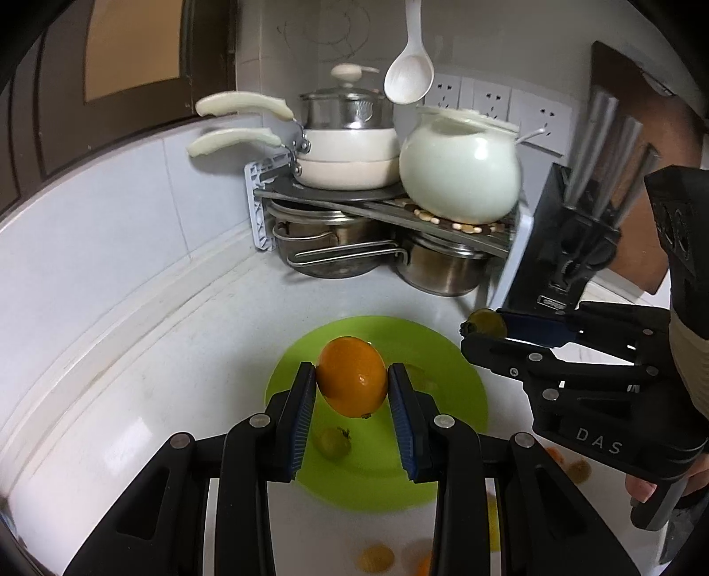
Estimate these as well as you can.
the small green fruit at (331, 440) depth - 20.3 cm.
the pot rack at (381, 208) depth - 32.2 cm.
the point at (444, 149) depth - 23.4 cm.
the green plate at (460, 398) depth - 24.9 cm.
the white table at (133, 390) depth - 24.2 cm.
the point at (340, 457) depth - 20.6 cm.
